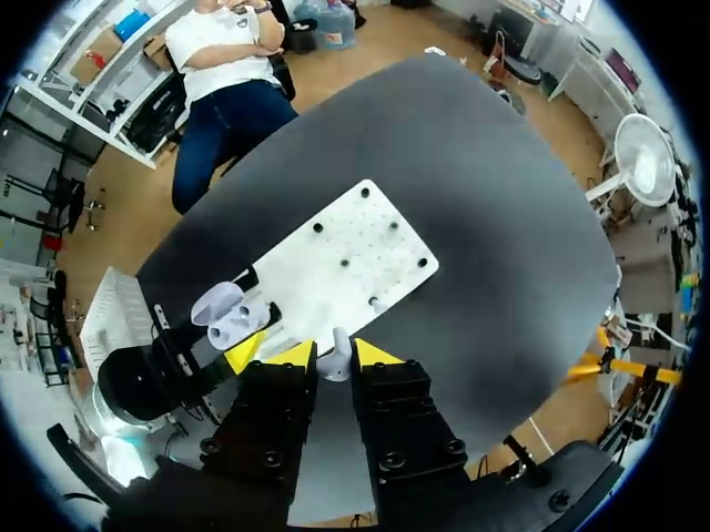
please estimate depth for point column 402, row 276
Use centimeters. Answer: I'd say 29.7 centimeters.
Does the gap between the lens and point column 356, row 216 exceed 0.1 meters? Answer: Yes.
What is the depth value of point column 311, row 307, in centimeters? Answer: 30.6 centimeters or so.
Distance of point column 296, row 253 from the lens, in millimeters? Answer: Around 319 millimeters.
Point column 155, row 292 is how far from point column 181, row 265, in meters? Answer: Just about 0.098 meters.
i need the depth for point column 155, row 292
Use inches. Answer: Roughly 14.1 inches.
